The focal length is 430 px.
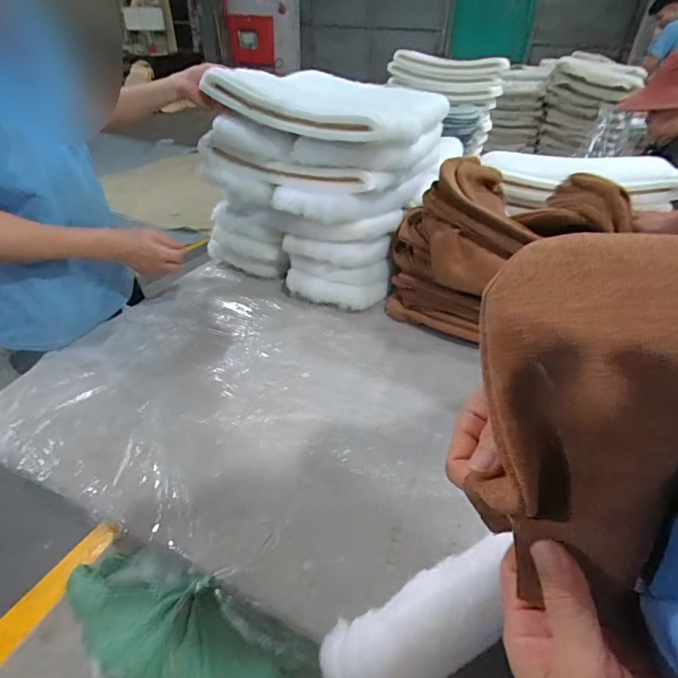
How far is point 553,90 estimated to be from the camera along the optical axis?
89.10 inches

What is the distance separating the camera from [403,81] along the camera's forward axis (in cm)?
183.6

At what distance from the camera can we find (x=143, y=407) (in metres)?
0.744

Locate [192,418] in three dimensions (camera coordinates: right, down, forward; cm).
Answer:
(-25.1, 13.6, 73.5)

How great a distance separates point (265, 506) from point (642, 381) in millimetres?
504

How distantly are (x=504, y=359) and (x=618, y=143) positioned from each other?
2698 mm

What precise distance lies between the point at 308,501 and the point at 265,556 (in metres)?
0.094

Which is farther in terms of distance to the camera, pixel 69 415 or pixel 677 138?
pixel 677 138

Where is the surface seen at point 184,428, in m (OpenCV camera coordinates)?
(-0.258, 0.150, 0.715)

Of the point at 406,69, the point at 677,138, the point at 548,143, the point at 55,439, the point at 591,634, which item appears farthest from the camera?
the point at 548,143

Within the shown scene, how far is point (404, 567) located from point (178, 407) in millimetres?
455

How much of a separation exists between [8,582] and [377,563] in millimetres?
1333

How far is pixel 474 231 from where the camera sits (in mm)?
826

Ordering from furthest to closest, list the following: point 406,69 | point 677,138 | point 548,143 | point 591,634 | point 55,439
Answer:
point 548,143 → point 406,69 → point 677,138 → point 55,439 → point 591,634

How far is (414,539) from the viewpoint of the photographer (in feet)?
1.900

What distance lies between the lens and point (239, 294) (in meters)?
1.059

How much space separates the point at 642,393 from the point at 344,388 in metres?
0.599

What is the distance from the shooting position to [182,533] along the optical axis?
560mm

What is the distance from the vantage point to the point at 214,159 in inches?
39.21

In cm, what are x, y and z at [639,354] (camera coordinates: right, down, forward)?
(16.1, 0.8, 22.9)

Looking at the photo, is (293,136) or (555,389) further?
(293,136)

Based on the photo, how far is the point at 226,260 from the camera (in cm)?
115.2

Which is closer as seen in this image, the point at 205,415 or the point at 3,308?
the point at 205,415
